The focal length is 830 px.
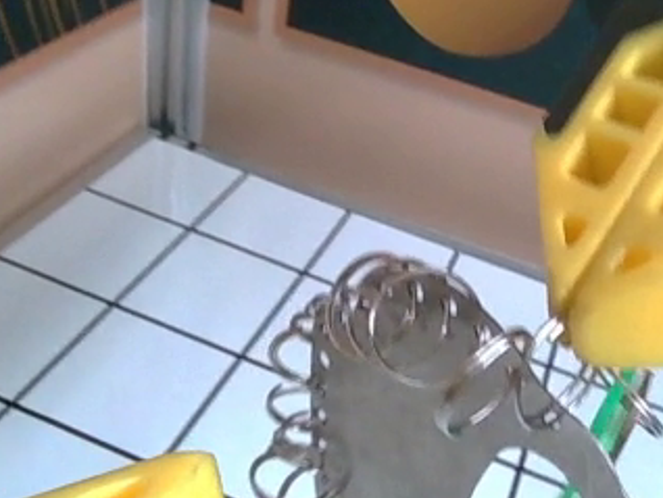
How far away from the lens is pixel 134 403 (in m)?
0.540

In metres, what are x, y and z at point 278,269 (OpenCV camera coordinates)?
(-0.039, 0.015, 0.653)

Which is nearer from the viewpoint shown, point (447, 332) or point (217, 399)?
point (447, 332)

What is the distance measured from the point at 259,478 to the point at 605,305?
1.334 feet

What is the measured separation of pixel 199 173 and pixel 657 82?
61.2cm

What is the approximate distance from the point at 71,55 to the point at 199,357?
27.7 cm

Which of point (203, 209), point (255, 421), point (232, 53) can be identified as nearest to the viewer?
point (255, 421)

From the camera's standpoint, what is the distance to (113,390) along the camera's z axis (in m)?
0.546

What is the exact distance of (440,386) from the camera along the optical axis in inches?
5.76

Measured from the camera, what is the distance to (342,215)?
0.719 metres

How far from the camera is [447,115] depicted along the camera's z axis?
2.383 ft

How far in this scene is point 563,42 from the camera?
0.649 metres

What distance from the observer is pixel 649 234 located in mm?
132

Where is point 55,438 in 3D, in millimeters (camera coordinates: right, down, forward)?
(-160, 110, 514)

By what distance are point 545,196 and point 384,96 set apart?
1.996ft

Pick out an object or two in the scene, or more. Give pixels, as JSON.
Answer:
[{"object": "thin green key", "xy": [616, 409]}, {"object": "keyring", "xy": [401, 484]}]

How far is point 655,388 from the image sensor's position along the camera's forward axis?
0.602 meters

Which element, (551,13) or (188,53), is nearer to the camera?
(551,13)
